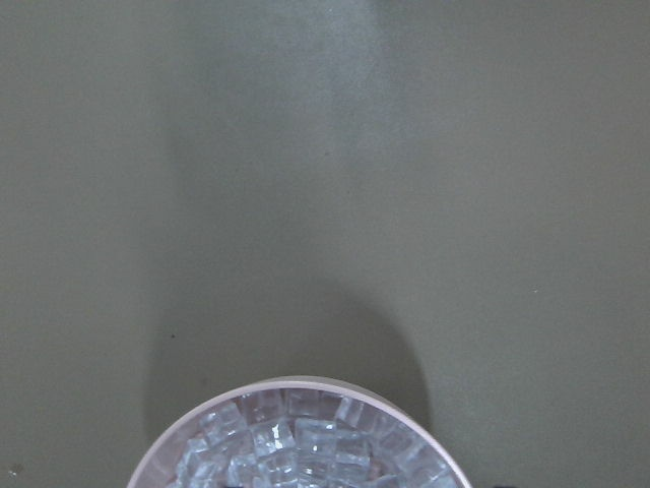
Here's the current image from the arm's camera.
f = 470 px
So how far away from us is pixel column 361, row 250 in this picture? -> 0.332 m
Estimate the distance from the camera to pixel column 169, row 441. -> 0.280 m
Now find how far pixel column 169, row 441 is from pixel column 320, row 244. -> 0.157 m
Estimate the camera's range to pixel column 320, row 244. -> 0.334 m
Guess how far pixel column 277, row 338 is from the lens. -> 0.338 m
Using depth, how far is pixel column 277, row 338 from pixel column 612, row 248? -> 0.239 m
Using depth, how far is pixel column 361, row 250 from pixel column 343, row 294? -> 0.033 m
